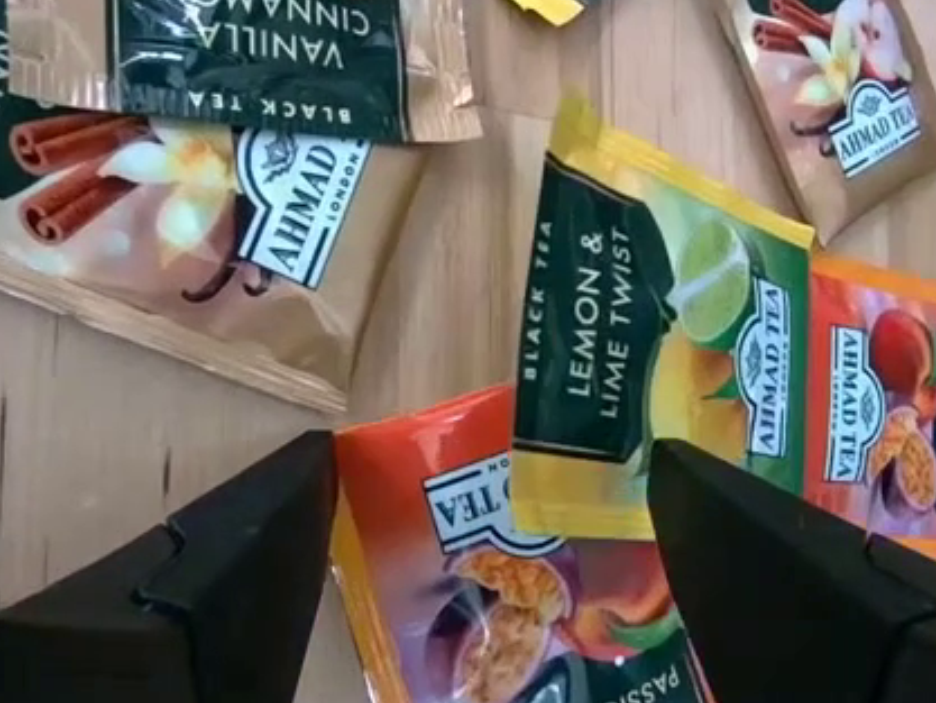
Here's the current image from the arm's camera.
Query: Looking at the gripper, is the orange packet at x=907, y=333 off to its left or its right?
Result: right
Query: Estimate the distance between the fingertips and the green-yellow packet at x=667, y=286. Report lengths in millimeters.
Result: 44 mm
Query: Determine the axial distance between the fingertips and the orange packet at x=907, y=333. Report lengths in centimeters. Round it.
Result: 6 cm
